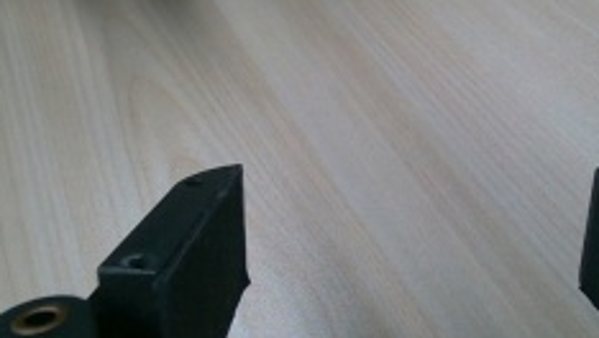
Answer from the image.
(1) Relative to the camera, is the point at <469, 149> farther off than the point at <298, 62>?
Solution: No
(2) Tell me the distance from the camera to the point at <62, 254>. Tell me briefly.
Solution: 16.9 cm from the camera.
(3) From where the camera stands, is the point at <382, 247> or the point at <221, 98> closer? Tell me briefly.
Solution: Going with the point at <382, 247>.
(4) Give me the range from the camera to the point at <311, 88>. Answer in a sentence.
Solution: It's about 17.9 cm away.
